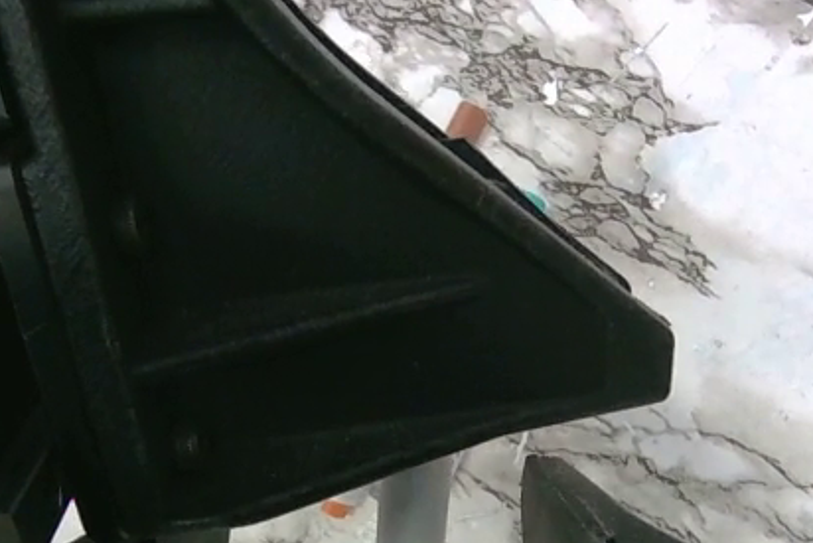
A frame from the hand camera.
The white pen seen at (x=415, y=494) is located 1.4 centimetres from the end effector's fingertips.
